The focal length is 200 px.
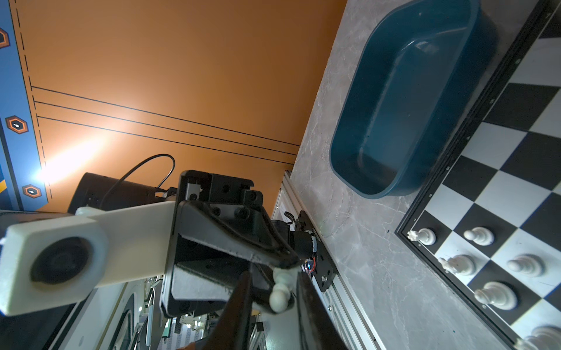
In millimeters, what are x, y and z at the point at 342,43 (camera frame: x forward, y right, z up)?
(512, 179, 309)

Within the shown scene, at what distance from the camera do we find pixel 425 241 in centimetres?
23.4

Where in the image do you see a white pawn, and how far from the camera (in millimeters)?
(279, 298), 89 millimeters

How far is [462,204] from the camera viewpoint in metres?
0.21

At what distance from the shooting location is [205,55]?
565mm

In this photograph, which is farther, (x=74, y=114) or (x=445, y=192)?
(x=74, y=114)

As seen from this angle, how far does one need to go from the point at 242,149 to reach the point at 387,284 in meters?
0.54

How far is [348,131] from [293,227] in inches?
13.71

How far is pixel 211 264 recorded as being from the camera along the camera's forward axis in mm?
134

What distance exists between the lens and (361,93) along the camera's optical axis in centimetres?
35.2

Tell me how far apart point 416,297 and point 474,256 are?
0.10 m

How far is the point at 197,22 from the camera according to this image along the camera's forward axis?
1.745 feet

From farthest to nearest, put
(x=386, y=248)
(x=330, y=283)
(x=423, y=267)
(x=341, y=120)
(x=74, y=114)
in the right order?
(x=74, y=114)
(x=330, y=283)
(x=341, y=120)
(x=386, y=248)
(x=423, y=267)

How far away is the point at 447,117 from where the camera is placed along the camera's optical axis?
224 millimetres

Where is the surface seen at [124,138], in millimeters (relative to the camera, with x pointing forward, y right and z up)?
(619, -470, 91)

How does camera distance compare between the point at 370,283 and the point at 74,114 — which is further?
the point at 74,114

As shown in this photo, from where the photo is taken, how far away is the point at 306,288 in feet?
0.26

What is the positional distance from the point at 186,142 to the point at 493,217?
2.287 ft
